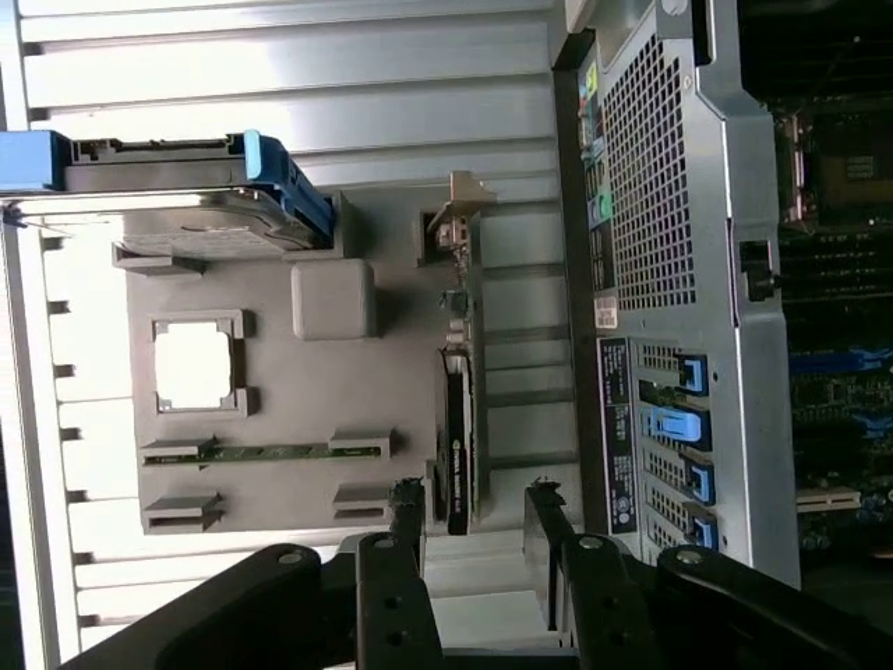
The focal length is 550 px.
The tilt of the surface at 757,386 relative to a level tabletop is 1 deg.
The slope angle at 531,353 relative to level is 0 deg.
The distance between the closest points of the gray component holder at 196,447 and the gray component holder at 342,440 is 7.2 centimeters.
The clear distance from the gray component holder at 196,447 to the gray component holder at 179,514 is 2.3 centimeters.
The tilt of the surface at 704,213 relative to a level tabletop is 89 deg.
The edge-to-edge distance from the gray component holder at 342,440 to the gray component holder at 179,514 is 8.1 centimeters.
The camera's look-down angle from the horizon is 89 deg.
